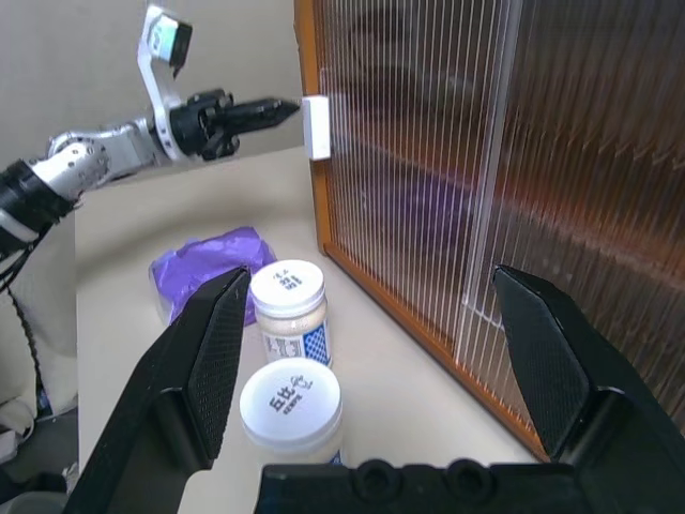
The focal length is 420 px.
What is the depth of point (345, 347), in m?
0.341
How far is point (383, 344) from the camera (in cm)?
34.0
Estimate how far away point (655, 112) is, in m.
0.151
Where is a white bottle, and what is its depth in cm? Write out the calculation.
Position in the image: (289, 289)
Opposite edges: (256, 317), (326, 311)
Apparent span = √((326 − 256)² + (317 − 311)²) = 70 px
True span ≈ 4.7 cm
Depth = focal length × true span ÷ apparent span = 420 × 4.7 ÷ 70 = 28.2 cm
